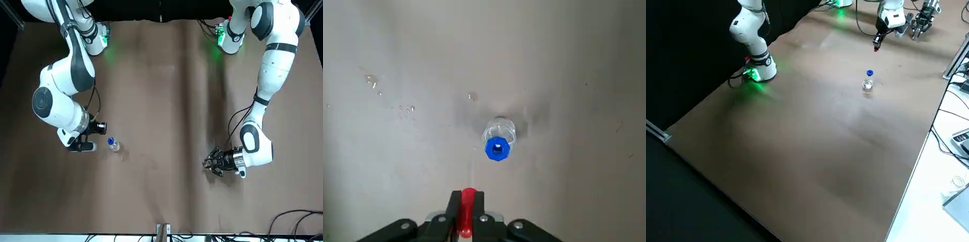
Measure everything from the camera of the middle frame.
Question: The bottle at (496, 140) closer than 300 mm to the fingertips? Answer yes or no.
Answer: yes

